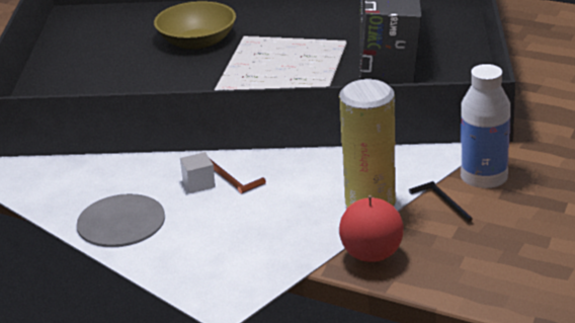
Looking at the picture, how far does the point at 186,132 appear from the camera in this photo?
4.499 ft

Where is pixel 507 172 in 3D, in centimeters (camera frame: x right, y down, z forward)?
(23.2, 1.2, 130.0)

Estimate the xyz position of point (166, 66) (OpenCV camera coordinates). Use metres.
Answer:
(-0.153, -0.120, 1.556)

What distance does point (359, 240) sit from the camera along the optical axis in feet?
3.806

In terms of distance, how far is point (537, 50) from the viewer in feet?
5.066

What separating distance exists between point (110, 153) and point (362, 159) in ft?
1.064

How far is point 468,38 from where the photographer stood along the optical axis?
61.80 inches

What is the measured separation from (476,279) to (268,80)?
43.6cm

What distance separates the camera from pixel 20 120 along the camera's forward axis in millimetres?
1373

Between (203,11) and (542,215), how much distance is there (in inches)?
23.47

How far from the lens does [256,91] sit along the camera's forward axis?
4.396 feet

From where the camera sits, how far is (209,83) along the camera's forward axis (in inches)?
59.49

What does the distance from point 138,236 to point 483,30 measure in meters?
0.582

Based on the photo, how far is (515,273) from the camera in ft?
3.824

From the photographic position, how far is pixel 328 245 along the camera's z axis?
1.218 m

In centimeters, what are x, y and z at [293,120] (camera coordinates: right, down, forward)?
(0.6, -4.5, 135.8)
